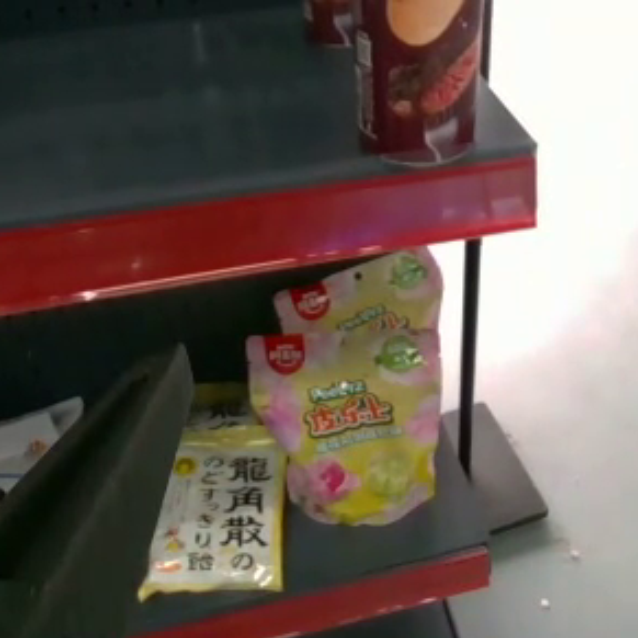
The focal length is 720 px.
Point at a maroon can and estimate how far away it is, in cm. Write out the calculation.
Pixel: (413, 123)
Edge pixels: (360, 82), (476, 82)
Apparent span = 476 - 360 = 116 px
Physical span: about 5.9 cm
Distance = focal length * physical span / apparent span = 720 * 5.9 / 116 = 36.6 cm
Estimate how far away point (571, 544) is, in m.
1.38
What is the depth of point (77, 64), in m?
0.51
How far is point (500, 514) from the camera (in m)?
1.34
